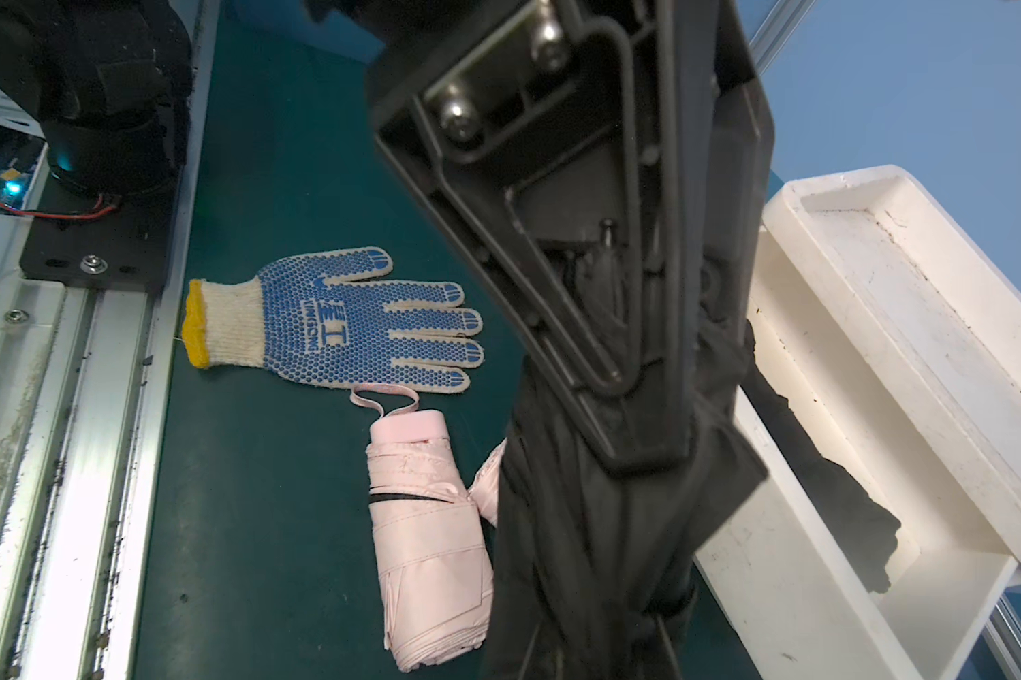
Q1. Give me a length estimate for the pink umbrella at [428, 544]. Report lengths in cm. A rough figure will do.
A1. That's around 20 cm.

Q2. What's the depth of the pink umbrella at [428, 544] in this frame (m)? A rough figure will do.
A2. The camera is 0.31 m from the pink umbrella at [428, 544].

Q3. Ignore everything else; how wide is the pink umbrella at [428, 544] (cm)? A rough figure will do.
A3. 7 cm or so.

